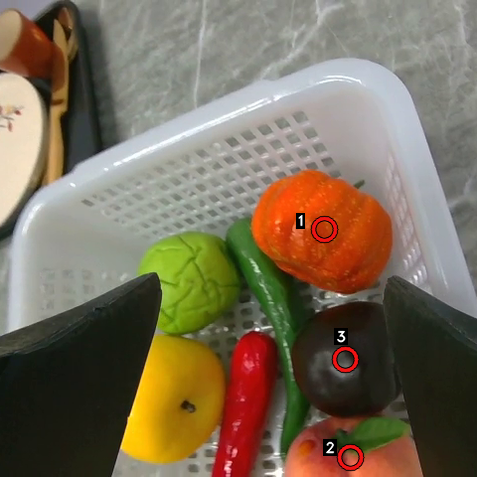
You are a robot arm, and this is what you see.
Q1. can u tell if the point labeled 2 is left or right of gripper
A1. right

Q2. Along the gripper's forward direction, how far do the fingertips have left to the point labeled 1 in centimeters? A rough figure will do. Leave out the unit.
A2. 5

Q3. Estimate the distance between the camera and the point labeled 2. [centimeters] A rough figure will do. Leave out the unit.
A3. 18

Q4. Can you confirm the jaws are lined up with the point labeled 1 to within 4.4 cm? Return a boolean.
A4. true

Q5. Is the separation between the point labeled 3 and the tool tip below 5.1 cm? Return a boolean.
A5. false

